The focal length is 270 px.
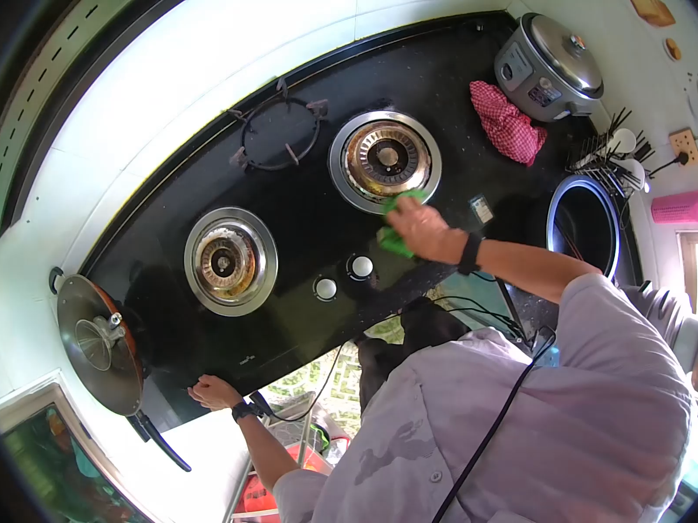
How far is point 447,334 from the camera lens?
1.802 feet

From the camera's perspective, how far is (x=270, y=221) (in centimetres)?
128.0

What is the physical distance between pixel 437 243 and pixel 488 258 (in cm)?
8.9

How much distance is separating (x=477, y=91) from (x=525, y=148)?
0.593ft

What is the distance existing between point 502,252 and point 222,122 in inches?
24.48

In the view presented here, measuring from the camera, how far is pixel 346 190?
523mm

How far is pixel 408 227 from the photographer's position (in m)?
0.437

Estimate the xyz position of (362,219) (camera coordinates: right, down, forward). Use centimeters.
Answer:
(5.7, -17.8, 111.5)

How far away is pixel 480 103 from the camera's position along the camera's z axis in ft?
1.596

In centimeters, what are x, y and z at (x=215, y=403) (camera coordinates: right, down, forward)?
(-31.8, 33.3, 50.7)

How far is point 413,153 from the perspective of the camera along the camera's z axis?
19.37 inches

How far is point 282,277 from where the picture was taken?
148.0cm

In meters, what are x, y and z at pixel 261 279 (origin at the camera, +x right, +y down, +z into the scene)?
(-0.180, 0.037, 0.531)

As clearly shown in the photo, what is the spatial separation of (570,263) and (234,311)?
2.000 feet

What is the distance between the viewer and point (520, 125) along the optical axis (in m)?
0.455

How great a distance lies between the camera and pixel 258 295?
0.532m
